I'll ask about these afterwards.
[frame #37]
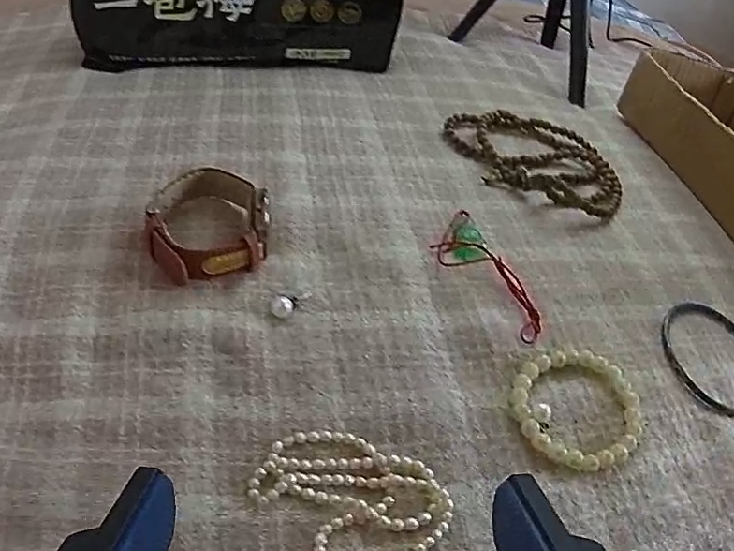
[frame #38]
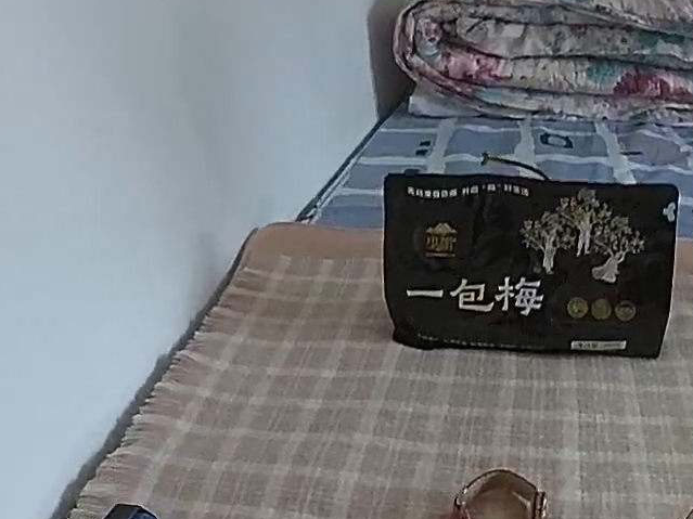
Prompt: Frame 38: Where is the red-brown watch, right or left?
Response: right

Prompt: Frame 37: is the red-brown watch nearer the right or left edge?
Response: left

